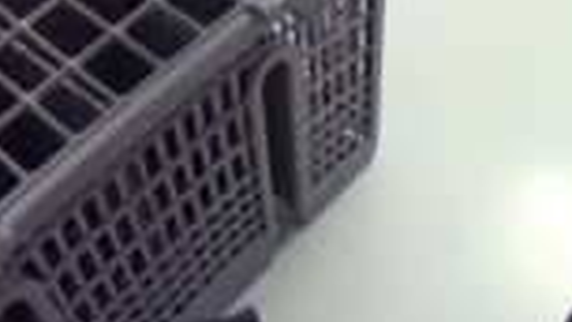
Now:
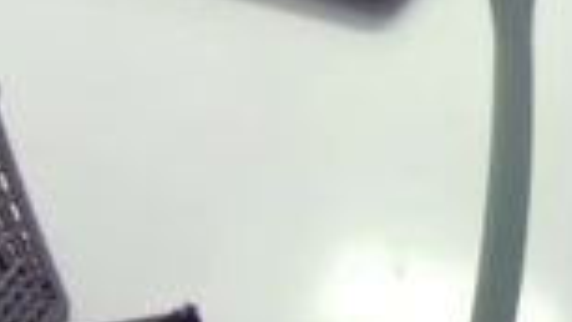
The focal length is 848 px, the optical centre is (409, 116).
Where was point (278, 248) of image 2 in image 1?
out of view
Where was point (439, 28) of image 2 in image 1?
out of view
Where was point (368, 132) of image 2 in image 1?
out of view
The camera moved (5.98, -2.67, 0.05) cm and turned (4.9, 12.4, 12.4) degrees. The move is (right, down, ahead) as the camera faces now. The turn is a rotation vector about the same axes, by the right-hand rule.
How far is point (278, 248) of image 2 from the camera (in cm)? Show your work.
Match in image 1: out of view, so can't triangulate
Estimated depth ≈ 35.4 cm
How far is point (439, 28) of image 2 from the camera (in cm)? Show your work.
Match in image 1: out of view, so can't triangulate
Estimated depth ≈ 47.2 cm
